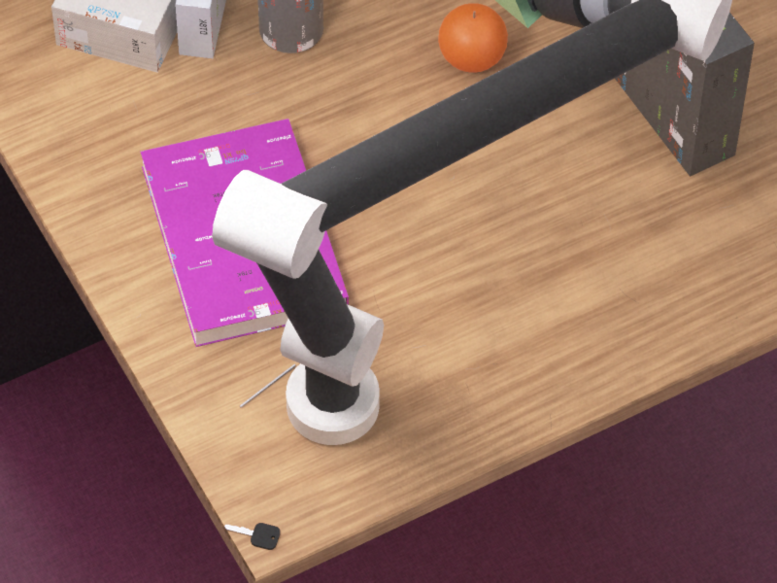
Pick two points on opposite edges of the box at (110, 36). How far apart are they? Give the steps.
True size ≈ 13.5 cm
Edges: (55, 36), (174, 36)
Size in the image = 174 - 55 = 119 px
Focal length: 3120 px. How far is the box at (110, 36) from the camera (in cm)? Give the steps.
Distance from the camera = focal length × true size / size in the image = 3120 × 13.5 / 119 = 353.9 cm
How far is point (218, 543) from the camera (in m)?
4.223
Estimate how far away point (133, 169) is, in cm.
347.2
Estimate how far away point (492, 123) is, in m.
2.924
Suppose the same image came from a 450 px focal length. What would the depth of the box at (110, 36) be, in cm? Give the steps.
Distance from the camera = focal length × true size / size in the image = 450 × 13.5 / 119 = 51.1 cm
